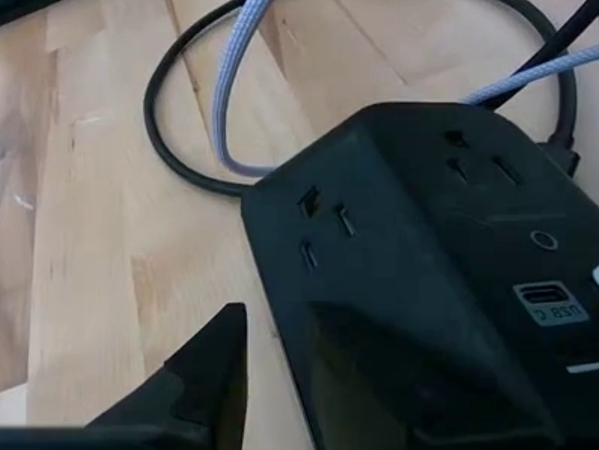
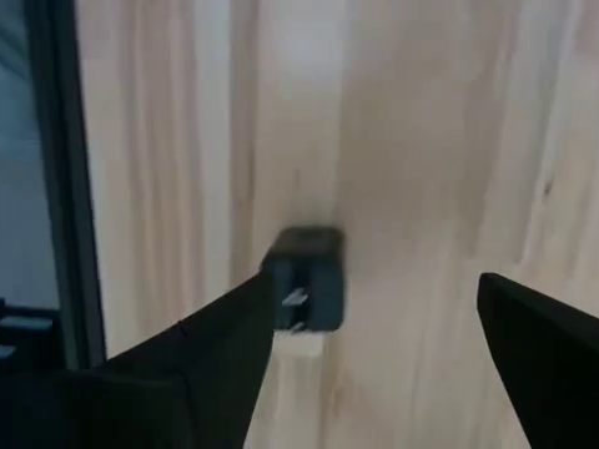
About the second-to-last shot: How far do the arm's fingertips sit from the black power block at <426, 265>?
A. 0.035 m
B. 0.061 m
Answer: A
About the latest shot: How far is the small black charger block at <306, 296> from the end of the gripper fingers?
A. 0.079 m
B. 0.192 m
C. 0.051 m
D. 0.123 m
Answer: C
